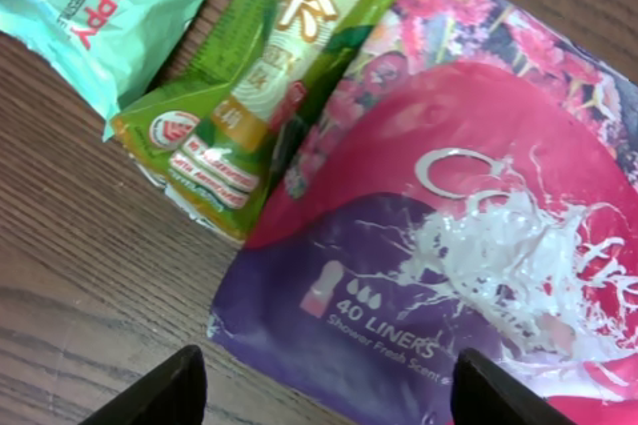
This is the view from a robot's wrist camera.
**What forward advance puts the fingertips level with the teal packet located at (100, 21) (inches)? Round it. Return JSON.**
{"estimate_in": 3}

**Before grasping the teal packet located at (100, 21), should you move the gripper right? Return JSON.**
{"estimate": false}

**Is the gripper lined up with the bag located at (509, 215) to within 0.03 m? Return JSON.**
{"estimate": false}

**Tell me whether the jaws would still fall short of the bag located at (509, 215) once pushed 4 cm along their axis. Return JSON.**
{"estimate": false}

